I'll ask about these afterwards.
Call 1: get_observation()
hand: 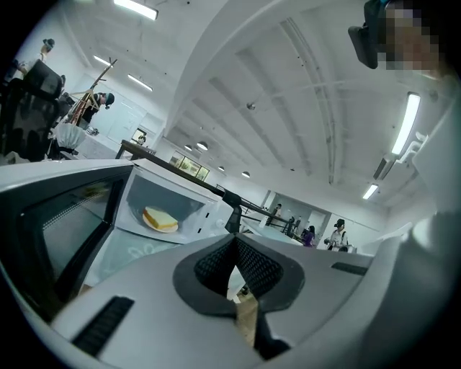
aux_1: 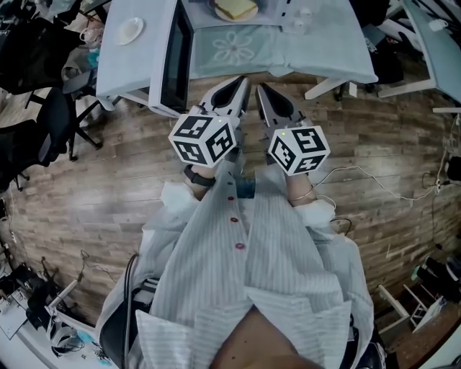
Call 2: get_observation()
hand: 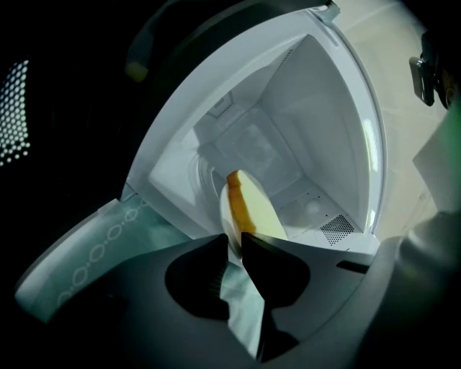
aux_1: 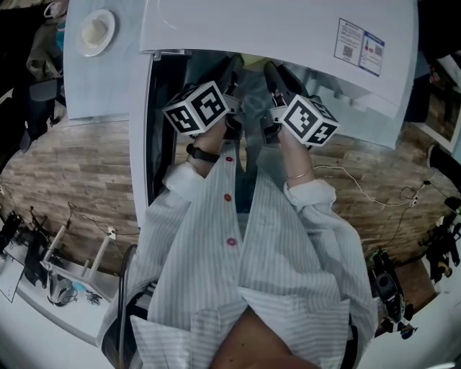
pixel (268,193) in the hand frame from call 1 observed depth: 5.62 metres.
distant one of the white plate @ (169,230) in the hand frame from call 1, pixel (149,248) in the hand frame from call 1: The white plate @ (169,230) in the hand frame from call 1.
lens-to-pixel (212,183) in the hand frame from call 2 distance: 0.17 metres.
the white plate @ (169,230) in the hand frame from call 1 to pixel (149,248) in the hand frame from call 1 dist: 0.10 metres.
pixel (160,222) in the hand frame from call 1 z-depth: 0.36 metres.
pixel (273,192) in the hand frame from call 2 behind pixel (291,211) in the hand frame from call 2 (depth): 0.10 metres.
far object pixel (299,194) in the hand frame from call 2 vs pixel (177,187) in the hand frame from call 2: Pixel (299,194) in the hand frame from call 2.
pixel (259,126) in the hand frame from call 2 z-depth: 0.29 metres.
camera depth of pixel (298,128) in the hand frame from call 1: 2.78 metres.
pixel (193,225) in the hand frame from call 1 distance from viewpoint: 0.44 metres.
